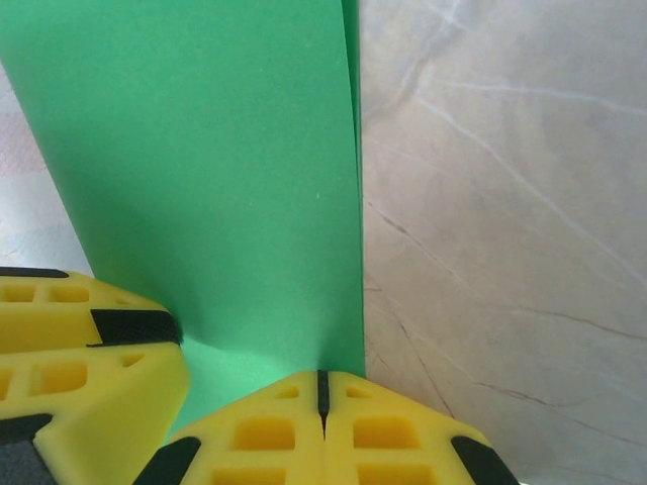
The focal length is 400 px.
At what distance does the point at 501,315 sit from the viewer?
0.066 m

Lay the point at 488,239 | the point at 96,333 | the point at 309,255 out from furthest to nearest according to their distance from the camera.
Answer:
the point at 96,333
the point at 309,255
the point at 488,239

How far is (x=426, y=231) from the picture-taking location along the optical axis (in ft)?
0.224

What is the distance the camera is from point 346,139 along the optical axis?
0.070 meters

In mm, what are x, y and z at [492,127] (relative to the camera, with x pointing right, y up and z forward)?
(25, 17, 57)

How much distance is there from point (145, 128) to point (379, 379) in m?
0.081

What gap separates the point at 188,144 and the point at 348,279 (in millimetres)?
48

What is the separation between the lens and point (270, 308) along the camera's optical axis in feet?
0.310

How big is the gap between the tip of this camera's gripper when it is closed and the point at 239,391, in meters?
0.033

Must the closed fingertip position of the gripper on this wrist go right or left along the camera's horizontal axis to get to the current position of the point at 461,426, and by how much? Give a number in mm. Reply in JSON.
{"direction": "right", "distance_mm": 22}

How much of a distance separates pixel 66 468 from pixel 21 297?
58mm

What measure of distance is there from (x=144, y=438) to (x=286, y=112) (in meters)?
0.080

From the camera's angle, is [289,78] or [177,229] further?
[177,229]

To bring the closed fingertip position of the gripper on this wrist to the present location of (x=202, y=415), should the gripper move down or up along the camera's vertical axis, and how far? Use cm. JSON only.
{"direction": "down", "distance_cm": 2.1}

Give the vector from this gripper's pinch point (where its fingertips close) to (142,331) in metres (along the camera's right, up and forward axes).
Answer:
(-0.052, 0.010, 0.021)

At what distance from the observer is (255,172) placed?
83mm

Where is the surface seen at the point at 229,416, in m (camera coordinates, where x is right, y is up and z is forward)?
(-0.016, -0.031, 0.070)

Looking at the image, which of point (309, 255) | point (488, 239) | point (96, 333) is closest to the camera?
point (488, 239)

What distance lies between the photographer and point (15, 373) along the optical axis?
0.263 ft

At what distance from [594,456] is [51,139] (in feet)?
0.511

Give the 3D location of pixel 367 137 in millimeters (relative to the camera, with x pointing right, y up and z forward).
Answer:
(8, 18, 68)

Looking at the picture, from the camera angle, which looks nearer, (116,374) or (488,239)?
(488,239)

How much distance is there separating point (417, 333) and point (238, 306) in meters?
0.047

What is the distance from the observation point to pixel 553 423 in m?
0.067

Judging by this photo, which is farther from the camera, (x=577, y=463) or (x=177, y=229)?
(x=177, y=229)

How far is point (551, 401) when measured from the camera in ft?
0.215

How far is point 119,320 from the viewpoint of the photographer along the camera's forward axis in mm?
110
